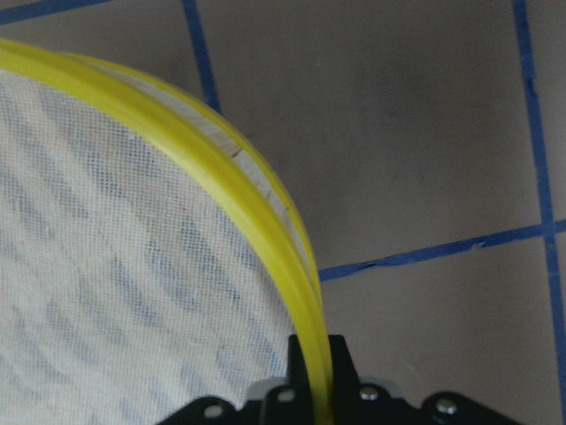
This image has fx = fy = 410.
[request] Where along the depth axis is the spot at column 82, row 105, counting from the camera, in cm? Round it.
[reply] Its depth is about 15 cm.
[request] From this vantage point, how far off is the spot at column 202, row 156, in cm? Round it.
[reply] The depth is 12 cm.
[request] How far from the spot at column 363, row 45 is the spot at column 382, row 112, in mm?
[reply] Approximately 51 mm.
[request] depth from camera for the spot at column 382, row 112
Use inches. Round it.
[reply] Looks like 12 in.
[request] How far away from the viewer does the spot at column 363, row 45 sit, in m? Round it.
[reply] About 0.31 m.
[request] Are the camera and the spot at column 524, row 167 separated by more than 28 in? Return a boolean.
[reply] false
